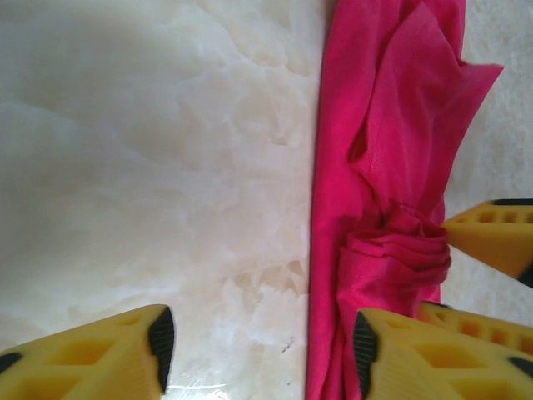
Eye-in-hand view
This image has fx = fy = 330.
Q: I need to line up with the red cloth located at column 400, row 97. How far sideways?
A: About 3.7 in right, I think.
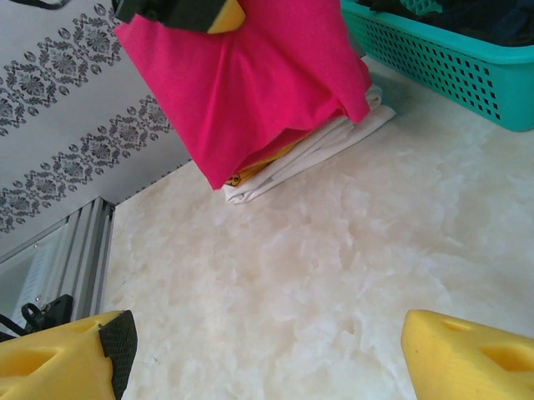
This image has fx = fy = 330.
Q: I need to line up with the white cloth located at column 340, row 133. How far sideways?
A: About 3.5 in right, I think.
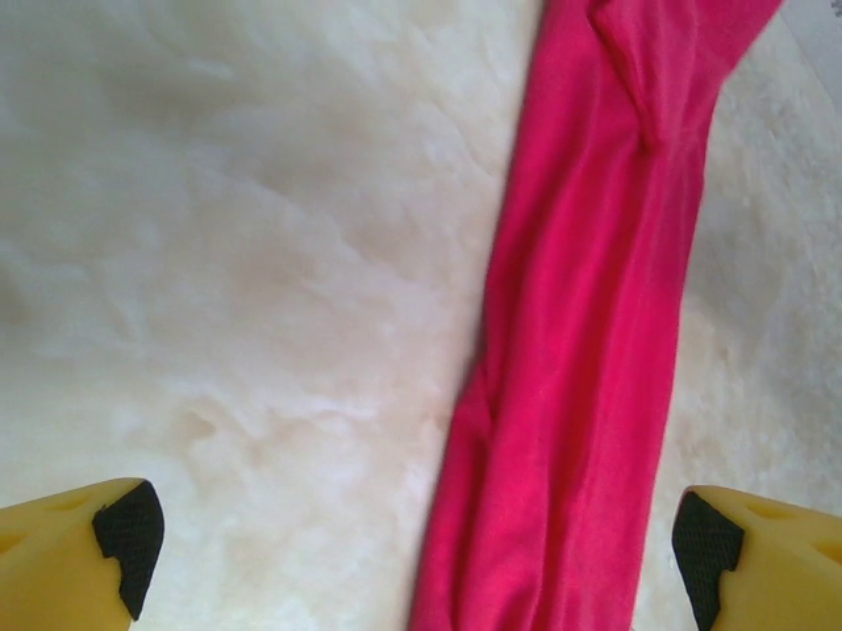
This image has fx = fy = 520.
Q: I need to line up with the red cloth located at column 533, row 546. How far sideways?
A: About 1.9 in right, I think.
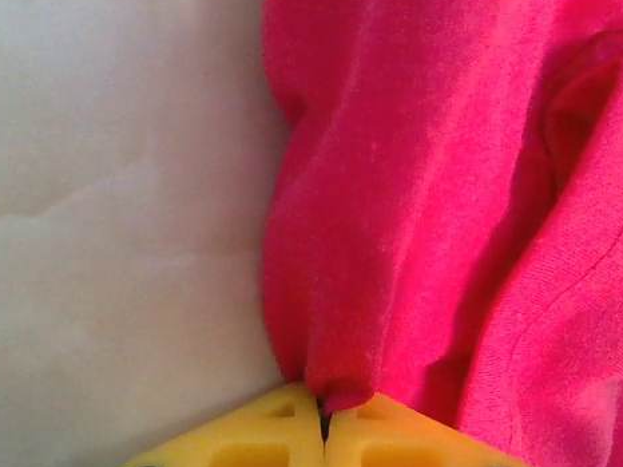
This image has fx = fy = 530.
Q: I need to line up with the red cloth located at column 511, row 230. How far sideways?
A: About 1.4 in right, I think.
